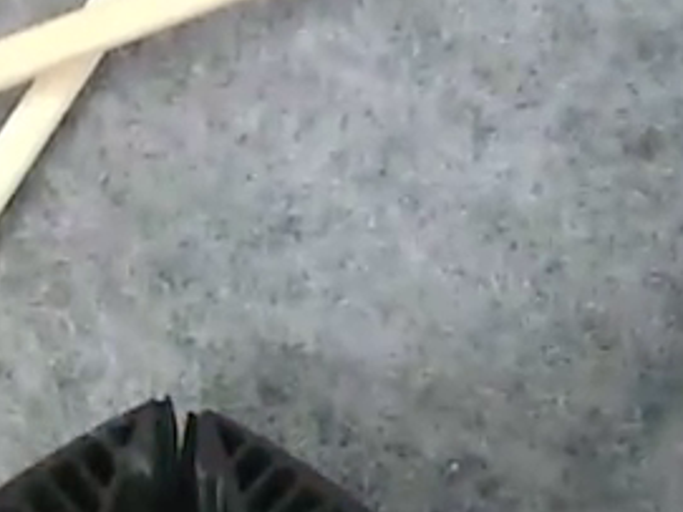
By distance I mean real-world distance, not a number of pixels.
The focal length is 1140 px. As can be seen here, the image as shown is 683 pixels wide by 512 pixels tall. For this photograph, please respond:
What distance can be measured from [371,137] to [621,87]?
0.114 feet

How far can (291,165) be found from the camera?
0.153 metres

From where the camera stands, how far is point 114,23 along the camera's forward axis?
0.484 feet

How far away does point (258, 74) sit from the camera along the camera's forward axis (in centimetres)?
15.5

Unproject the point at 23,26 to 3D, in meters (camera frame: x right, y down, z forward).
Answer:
(-0.043, -0.031, 0.152)

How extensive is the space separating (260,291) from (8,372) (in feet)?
0.112

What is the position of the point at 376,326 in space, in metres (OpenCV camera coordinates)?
(0.005, 0.009, 0.150)

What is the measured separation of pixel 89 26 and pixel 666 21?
7.9 cm

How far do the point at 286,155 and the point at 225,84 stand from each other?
1.3 cm

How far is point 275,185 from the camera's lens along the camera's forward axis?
0.152 m

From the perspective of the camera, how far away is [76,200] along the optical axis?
0.488 ft

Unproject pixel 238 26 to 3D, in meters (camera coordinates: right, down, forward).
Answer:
(-0.014, -0.031, 0.156)

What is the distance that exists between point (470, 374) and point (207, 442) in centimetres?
4.1

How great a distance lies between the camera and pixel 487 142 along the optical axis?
0.157m

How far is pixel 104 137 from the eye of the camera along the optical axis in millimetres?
151

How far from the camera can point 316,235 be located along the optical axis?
0.152 metres

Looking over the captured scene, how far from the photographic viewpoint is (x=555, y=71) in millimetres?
160
